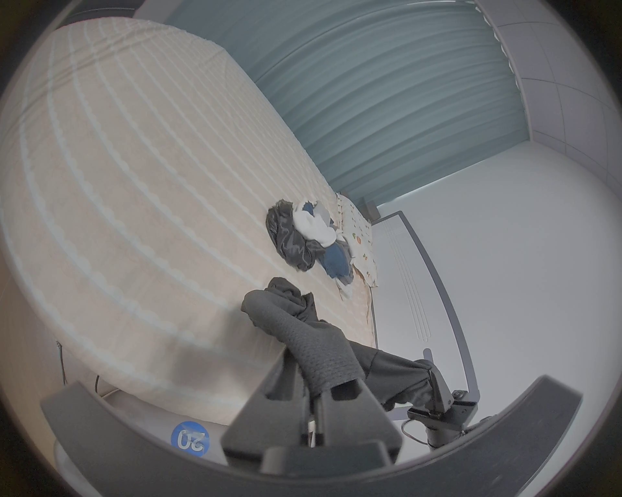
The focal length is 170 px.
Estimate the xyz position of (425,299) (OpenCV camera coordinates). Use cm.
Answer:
(62.8, 27.9, 78.5)

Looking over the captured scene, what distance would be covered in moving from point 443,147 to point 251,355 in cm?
206.5

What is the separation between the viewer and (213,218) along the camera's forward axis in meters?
0.308

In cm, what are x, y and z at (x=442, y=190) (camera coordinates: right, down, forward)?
(124.1, -54.5, 128.0)

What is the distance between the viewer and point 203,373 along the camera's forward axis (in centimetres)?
18.4

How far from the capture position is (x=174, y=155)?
0.260 metres

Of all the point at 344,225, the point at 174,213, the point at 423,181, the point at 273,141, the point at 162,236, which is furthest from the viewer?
the point at 423,181

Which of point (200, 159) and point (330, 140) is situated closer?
point (200, 159)

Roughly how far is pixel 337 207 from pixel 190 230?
1.048 metres

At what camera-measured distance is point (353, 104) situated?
1138mm

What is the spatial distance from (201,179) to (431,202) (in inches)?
65.25

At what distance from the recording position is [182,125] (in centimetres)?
28.9

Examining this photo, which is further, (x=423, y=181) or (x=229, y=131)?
(x=423, y=181)

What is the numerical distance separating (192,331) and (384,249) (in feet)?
4.144

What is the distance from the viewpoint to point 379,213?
1.616 m

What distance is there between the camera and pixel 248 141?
524 mm

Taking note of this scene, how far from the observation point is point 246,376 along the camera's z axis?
0.236 meters

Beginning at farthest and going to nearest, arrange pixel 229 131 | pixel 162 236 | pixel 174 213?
pixel 229 131
pixel 174 213
pixel 162 236

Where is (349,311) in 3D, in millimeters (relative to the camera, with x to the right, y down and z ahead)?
(170, 275, 703)

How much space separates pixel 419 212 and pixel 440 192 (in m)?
0.348

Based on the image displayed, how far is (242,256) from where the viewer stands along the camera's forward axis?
0.342 meters

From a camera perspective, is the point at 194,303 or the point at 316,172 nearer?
the point at 194,303

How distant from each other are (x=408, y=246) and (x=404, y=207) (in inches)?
21.82
